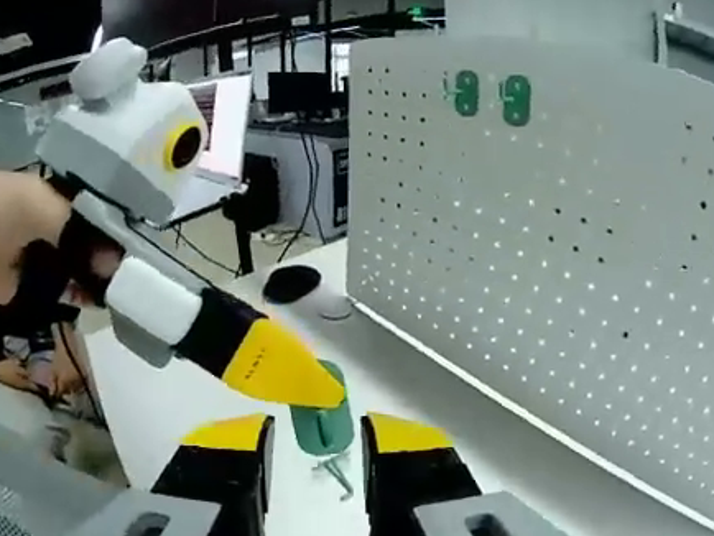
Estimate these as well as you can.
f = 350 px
**Question:** Need depth of the spot at column 362, row 281 from the camera.
**Answer:** 50.0 centimetres

**Question:** What is the distance between the camera and the spot at column 252, row 60?
**Answer:** 450.1 centimetres

**Question:** Find the distance between the spot at column 372, row 157 and the camera.
**Answer:** 40.7 centimetres

**Question:** I wonder if the spot at column 428, row 357 is further away from the camera than the spot at column 18, row 239.
**Answer:** yes

**Question:** Checking: how far is the spot at column 364, row 319 from my camera right now?
**Answer:** 50.2 centimetres

